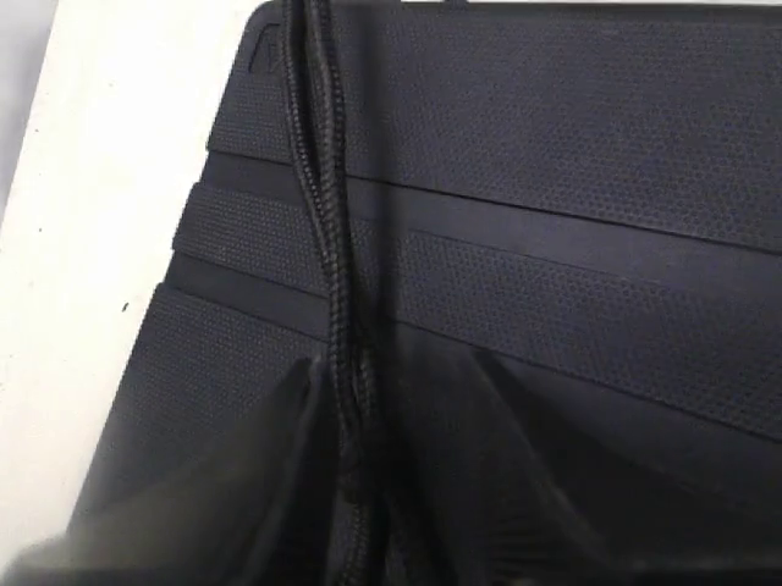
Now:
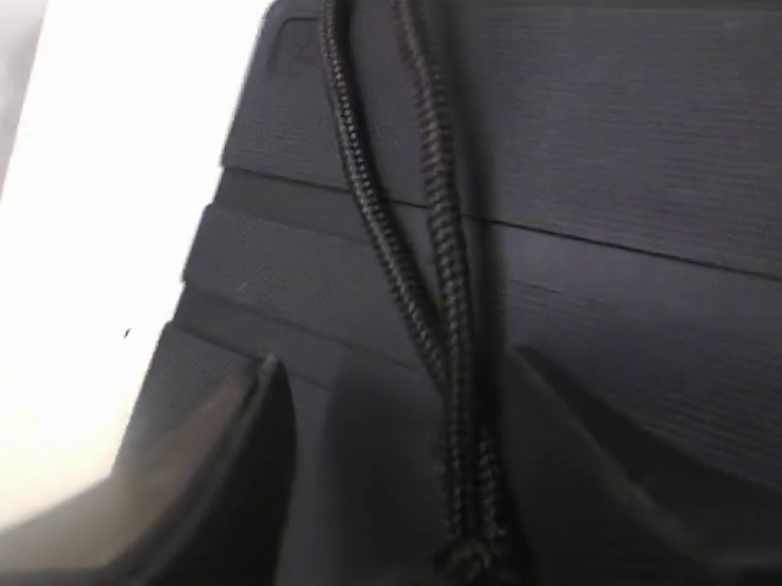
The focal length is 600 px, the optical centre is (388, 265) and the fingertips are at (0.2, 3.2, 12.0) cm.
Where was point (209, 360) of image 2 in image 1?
[194, 310]
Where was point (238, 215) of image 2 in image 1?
[221, 191]
